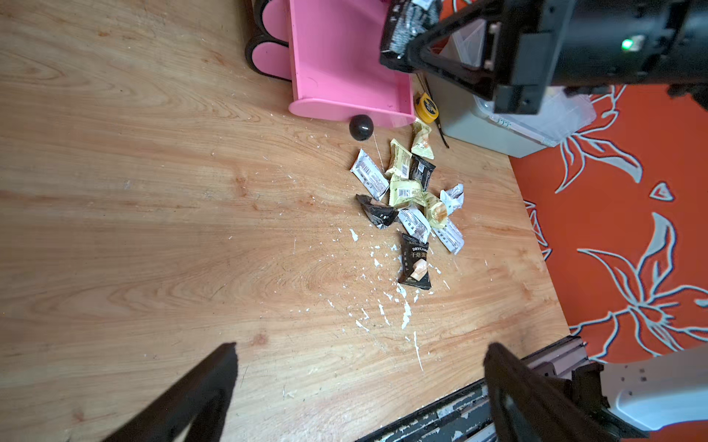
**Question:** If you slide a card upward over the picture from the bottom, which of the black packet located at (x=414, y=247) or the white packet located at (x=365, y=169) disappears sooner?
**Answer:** the black packet

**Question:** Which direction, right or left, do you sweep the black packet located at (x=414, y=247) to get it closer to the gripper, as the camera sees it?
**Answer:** left

